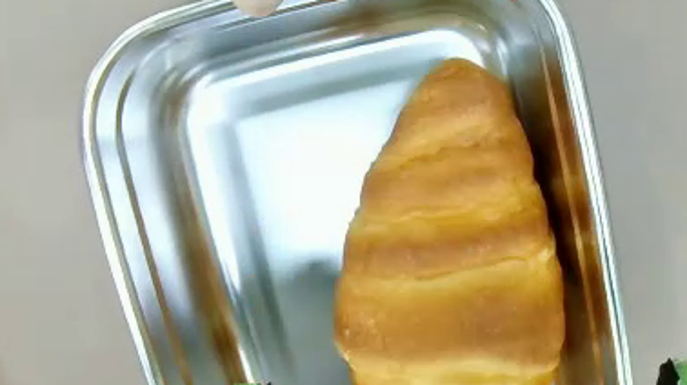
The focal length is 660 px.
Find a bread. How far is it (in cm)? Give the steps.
Position in the image: (448, 304)
Edge pixels: (337, 288), (562, 288)
Size in pixels = 562 - 337 = 225 px
True size ≈ 6.4 cm
Distance = focal length · true size / size in pixels = 660 · 6.4 / 225 = 18.8 cm
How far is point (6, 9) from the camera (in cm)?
19.6
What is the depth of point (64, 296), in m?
0.216
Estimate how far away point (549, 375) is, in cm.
18.4
